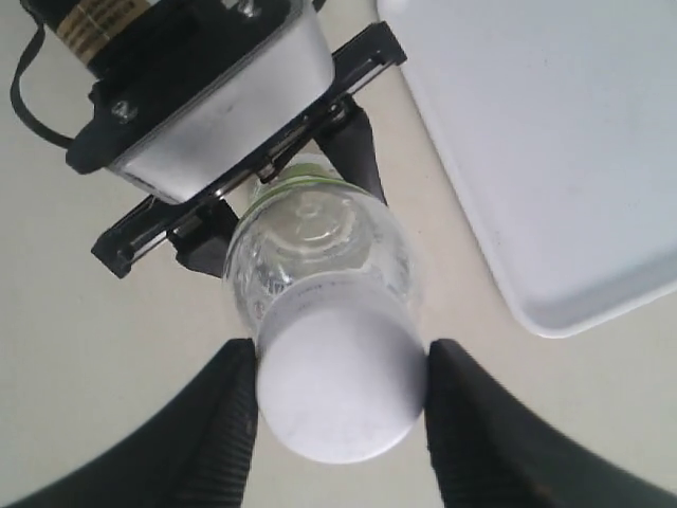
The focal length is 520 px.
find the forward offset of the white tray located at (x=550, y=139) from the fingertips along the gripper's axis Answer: Approximately 24.1 cm
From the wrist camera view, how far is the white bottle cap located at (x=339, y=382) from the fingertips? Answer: Approximately 2.6 cm
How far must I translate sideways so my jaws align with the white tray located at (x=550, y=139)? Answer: Right 14.1 cm
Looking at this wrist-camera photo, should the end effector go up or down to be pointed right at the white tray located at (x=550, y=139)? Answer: Up
